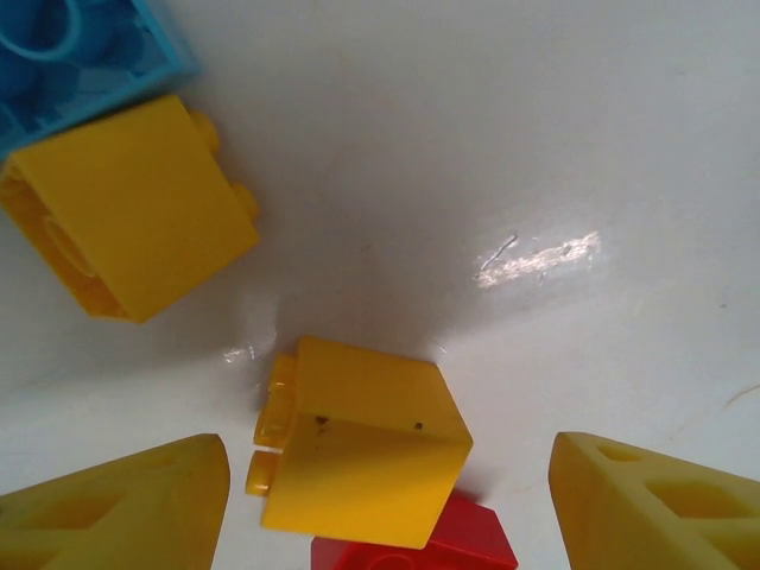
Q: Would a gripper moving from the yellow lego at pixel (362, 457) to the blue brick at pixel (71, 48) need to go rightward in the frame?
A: no
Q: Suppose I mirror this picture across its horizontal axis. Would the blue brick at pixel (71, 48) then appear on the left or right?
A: left
